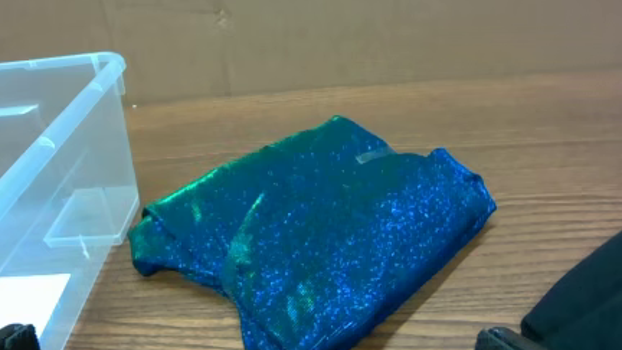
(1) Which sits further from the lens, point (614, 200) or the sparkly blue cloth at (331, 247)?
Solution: That's point (614, 200).
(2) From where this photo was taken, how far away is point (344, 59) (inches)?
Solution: 24.1 inches from the camera.
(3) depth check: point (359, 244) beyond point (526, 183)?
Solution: No.
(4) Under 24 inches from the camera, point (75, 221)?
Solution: Yes.
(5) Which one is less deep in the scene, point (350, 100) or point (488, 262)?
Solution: That would be point (488, 262).
